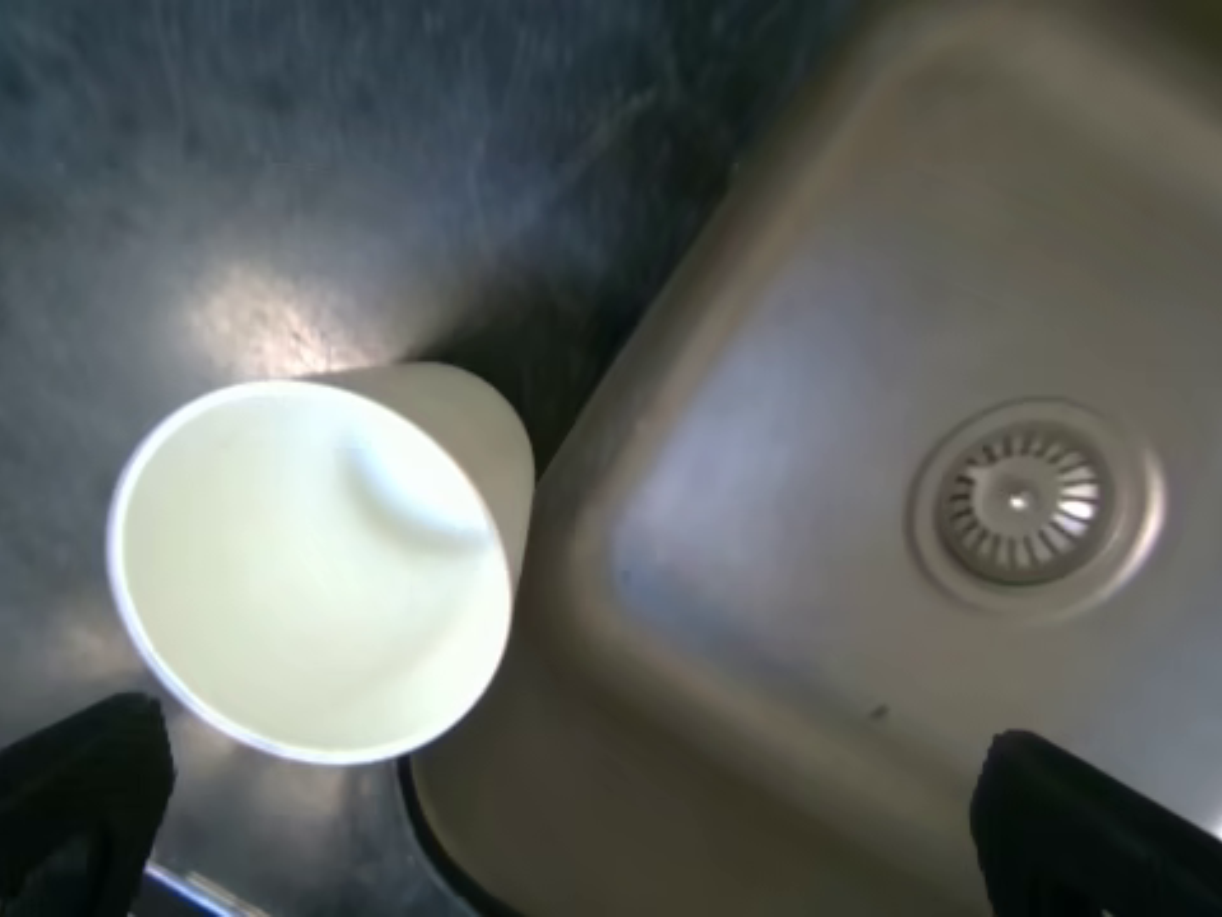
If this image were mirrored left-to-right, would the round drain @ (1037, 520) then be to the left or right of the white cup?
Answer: Left
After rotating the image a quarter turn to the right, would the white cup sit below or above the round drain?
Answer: Above
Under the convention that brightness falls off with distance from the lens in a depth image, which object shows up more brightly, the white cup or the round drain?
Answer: The white cup
